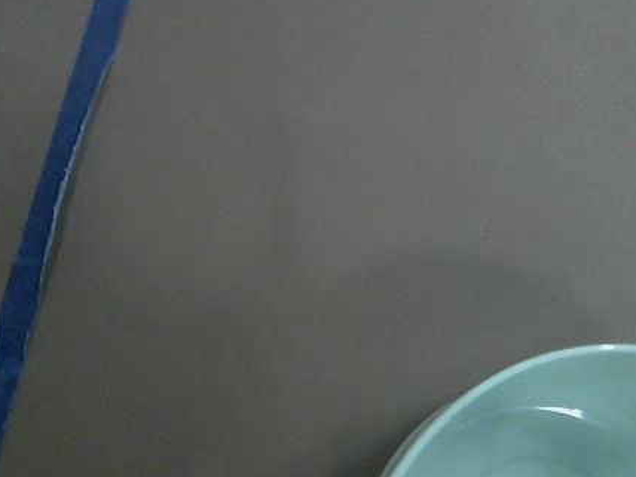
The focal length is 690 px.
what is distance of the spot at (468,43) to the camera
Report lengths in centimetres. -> Looks like 21.1 centimetres.
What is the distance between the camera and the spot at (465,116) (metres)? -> The spot at (465,116) sits about 0.207 metres away.
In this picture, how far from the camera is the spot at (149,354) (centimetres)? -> About 18.6 centimetres.
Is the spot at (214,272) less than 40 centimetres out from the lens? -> yep
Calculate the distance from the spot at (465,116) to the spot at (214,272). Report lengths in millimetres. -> My estimate is 88 millimetres.
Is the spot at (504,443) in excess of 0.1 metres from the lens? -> yep
